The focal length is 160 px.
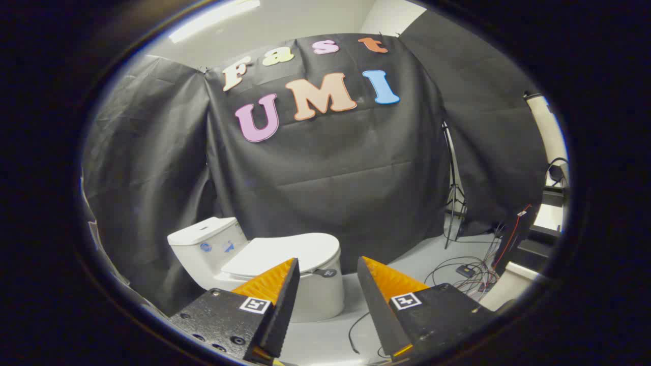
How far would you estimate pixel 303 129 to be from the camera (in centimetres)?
80.9

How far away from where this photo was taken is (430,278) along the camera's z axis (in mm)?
569

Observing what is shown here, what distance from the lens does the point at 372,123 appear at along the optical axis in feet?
2.607

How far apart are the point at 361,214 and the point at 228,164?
2.730 ft

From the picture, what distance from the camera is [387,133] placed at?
0.789 meters

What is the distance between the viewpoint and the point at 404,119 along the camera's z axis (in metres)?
0.775

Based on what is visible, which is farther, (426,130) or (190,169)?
(426,130)

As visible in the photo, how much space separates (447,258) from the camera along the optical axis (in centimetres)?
66.3

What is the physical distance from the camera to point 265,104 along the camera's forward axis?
2.652 feet

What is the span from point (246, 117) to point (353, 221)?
94.0 centimetres

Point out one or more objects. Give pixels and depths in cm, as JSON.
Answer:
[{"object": "white ceramic toilet", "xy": [288, 253], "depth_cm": 50.9}, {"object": "pale floor", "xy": [407, 264], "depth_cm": 76.9}, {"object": "thin black tripod stand", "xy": [452, 193], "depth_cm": 86.1}, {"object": "white cistern", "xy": [205, 243], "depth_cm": 40.9}]

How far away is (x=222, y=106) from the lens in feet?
2.703

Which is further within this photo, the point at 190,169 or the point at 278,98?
the point at 278,98

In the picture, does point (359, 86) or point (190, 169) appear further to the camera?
point (359, 86)

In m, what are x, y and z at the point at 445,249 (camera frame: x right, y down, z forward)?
(0.727, 0.461, 0.763)

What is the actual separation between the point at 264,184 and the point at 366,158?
0.555 metres

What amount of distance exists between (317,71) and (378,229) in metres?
1.146

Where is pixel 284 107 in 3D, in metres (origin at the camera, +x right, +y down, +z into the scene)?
(-0.262, -0.514, 0.804)
